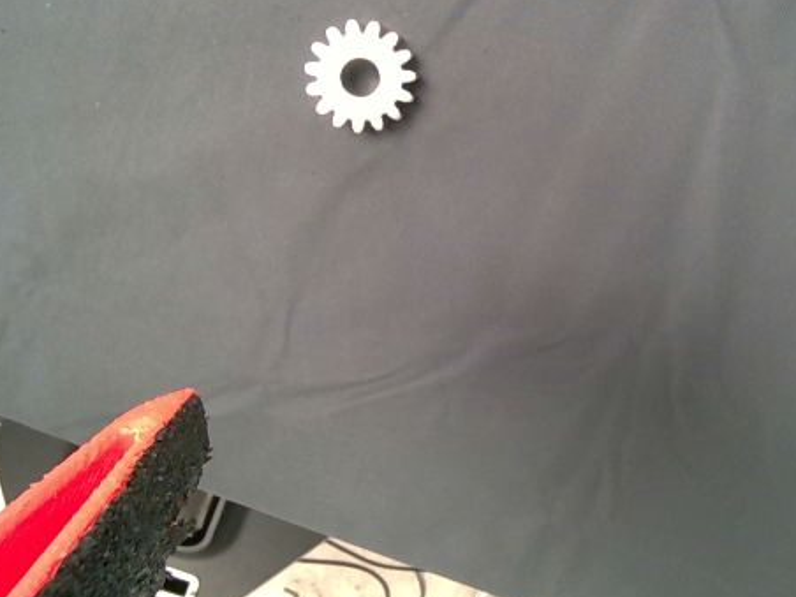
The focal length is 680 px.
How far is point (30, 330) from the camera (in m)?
0.300
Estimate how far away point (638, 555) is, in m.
0.335
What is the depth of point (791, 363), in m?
0.312
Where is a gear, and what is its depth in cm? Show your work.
Pixel: (358, 48)
Opposite edges: (326, 43), (401, 117)
Apparent size = sqrt((401 - 326)^2 + (117 - 43)^2) = 105 px
True size: about 3.9 cm
Depth = focal length * true size / apparent size = 680 * 3.9 / 105 = 25.3 cm
